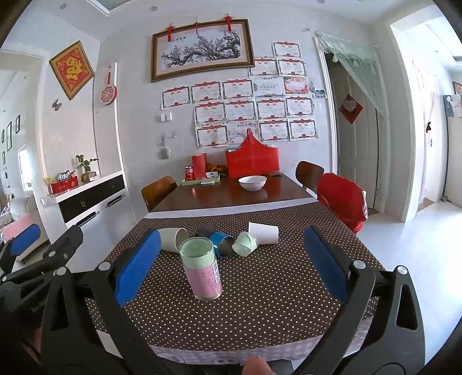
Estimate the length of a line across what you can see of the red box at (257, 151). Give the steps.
True size ≈ 42.9 cm
Edges: (225, 156), (278, 149)
Size in pixels = √((278 - 225)² + (156 - 149)²) = 53 px
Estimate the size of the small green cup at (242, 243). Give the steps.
True size ≈ 5.9 cm
Edges: (236, 238), (252, 252)
Size in pixels = √((252 - 236)² + (252 - 238)²) = 21 px
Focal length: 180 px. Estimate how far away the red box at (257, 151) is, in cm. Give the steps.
Depth = focal length × true size / size in pixels = 180 × 42.9 / 53 = 145.7 cm
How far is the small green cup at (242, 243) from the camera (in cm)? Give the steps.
Depth = focal length × true size / size in pixels = 180 × 5.9 / 21 = 50.6 cm
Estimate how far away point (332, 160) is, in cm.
160.3
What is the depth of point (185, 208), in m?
0.89
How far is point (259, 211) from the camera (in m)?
0.77
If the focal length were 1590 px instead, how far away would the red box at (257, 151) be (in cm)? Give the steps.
Depth = focal length × true size / size in pixels = 1590 × 42.9 / 53 = 1287.0 cm
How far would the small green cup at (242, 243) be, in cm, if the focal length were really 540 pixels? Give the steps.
Depth = focal length × true size / size in pixels = 540 × 5.9 / 21 = 151.7 cm
